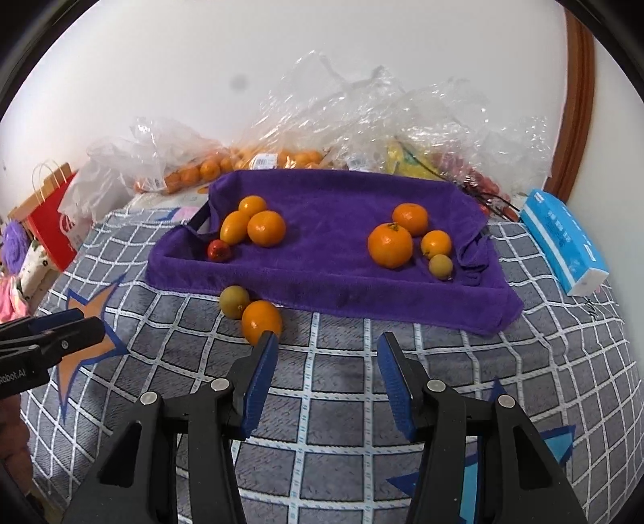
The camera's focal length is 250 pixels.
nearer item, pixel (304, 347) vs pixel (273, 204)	pixel (304, 347)
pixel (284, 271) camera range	19 centimetres
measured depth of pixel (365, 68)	33 centimetres
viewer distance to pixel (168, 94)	35 centimetres
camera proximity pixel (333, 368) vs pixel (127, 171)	pixel (333, 368)
